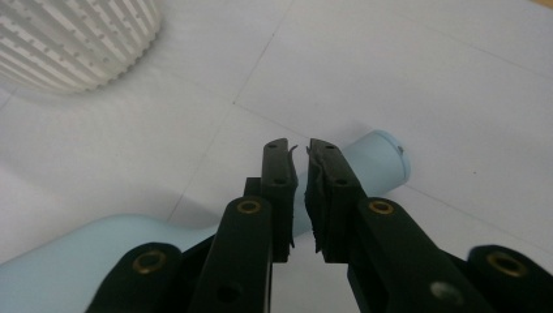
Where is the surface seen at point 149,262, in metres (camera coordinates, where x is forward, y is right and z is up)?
(0.057, -0.025, -0.021)

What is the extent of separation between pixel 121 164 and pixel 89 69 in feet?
0.172

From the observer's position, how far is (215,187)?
15.6cm

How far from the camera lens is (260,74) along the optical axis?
0.171 metres

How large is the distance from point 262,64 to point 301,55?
0.081 feet

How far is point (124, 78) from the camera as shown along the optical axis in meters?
0.168

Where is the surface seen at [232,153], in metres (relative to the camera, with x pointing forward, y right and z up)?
(0.160, -0.024, 0.002)

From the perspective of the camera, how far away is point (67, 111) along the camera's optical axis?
0.535 feet

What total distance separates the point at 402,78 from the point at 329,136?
59mm

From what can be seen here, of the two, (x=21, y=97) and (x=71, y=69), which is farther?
(x=21, y=97)

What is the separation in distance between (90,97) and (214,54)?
0.077 m

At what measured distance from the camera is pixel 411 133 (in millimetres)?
165

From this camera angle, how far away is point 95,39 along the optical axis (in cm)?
13.4

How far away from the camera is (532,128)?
0.165m

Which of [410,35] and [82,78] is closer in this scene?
[82,78]

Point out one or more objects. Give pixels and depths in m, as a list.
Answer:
- blue handle [384, 164]: 0.134 m
- basket [71, 39]: 0.126 m

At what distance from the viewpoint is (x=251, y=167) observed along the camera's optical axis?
158 millimetres
